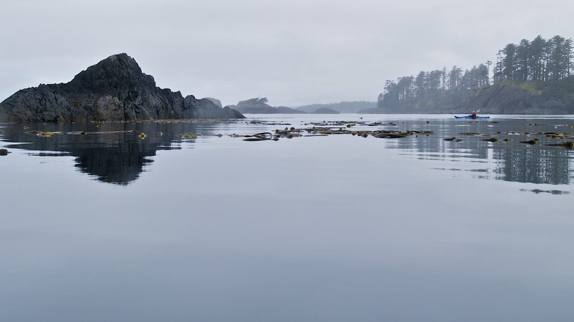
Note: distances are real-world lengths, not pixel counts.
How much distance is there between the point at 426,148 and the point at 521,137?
12127mm

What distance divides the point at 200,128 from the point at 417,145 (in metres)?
38.9

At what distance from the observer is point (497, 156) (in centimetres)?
2276

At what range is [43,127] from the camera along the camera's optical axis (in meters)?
60.1

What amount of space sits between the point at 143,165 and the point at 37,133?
99.3 feet

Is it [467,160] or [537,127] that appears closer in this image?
[467,160]

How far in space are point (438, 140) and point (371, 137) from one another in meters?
6.89

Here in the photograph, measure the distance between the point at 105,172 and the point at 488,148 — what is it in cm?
2035

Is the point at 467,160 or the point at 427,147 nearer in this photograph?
the point at 467,160

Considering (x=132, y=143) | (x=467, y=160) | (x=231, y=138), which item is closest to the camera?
(x=467, y=160)

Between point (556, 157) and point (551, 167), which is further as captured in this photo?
point (556, 157)

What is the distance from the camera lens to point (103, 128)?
5734 cm

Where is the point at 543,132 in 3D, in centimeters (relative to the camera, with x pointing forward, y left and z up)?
(4283, -2285, 257)

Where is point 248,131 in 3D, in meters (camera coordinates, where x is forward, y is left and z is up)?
(53.47, 4.21, 3.24)

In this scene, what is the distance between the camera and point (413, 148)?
94.1ft

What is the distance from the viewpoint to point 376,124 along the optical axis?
243ft

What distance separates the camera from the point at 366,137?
4088 cm

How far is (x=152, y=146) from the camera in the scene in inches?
1184

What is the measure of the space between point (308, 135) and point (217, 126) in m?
29.4

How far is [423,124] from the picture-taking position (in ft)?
248

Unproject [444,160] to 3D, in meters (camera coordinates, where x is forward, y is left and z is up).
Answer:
(21.73, -7.09, 0.03)

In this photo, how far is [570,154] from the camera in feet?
77.6

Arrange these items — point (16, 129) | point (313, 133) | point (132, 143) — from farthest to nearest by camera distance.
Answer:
point (16, 129)
point (313, 133)
point (132, 143)
